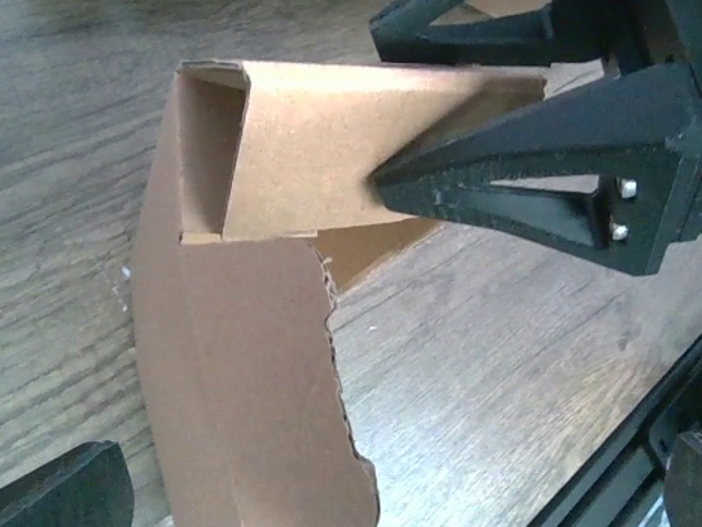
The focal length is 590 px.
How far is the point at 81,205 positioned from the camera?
318 millimetres

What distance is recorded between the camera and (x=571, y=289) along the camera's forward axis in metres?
0.446

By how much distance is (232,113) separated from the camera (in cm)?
15.8

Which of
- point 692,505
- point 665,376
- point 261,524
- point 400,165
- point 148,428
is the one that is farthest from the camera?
point 665,376

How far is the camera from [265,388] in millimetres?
131

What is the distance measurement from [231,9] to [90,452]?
13.93 inches

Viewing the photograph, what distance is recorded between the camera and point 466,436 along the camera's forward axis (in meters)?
0.378

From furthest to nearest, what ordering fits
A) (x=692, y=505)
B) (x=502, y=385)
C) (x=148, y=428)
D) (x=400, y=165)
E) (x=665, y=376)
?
(x=665, y=376) > (x=502, y=385) > (x=148, y=428) > (x=400, y=165) > (x=692, y=505)

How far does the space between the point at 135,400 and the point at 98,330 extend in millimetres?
40

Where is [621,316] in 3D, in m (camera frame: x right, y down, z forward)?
(0.221, 0.043, 0.461)

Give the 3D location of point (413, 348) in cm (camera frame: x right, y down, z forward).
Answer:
(4.1, 5.5, 37.8)

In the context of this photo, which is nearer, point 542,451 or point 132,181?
point 132,181

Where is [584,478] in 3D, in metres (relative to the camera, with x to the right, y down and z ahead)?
(0.167, 0.154, 0.407)

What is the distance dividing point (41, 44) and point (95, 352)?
6.76 inches

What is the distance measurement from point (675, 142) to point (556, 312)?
343 millimetres

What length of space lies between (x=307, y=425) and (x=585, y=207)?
97 millimetres

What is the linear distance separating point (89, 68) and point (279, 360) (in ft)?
0.914

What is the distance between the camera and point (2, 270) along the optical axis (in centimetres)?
29.7

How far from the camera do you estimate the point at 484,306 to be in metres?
0.408

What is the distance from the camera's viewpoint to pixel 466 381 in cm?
38.8

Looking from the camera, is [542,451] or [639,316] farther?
[639,316]

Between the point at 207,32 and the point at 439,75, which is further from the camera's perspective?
the point at 207,32

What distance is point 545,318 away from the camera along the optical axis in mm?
428
